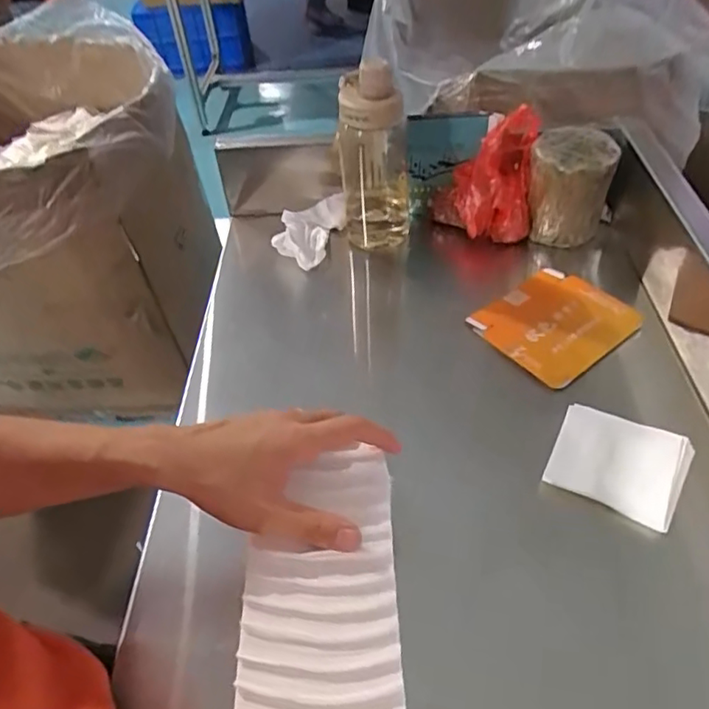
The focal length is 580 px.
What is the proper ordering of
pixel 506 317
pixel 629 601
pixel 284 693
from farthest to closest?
1. pixel 506 317
2. pixel 629 601
3. pixel 284 693

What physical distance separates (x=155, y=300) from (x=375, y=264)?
842 mm

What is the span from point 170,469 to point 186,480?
1.2 centimetres

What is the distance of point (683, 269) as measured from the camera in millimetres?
647

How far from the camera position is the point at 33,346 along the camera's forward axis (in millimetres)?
1282

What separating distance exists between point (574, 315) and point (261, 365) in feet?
1.361

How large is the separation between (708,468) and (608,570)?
0.392 feet

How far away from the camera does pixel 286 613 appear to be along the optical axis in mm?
353

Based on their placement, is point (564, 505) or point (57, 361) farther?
point (57, 361)

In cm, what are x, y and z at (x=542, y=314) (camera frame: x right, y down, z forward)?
(20.4, -4.3, 62.8)

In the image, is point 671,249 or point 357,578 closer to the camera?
point 357,578

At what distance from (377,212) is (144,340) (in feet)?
2.803

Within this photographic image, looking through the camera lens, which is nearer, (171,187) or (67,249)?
(67,249)

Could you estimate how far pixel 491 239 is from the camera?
0.740 m

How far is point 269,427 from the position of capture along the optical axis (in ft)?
1.299

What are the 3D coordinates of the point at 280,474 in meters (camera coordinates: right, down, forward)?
(-0.047, 0.076, 0.371)

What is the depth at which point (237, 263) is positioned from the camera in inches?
31.86

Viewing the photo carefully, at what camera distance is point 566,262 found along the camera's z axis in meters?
0.705

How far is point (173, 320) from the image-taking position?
4.812ft

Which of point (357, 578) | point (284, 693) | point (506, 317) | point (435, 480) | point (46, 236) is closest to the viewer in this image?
point (284, 693)

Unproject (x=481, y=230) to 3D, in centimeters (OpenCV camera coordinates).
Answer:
(15.9, -15.6, 72.8)

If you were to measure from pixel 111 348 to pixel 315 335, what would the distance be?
0.782 metres

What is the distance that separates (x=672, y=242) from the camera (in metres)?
0.689
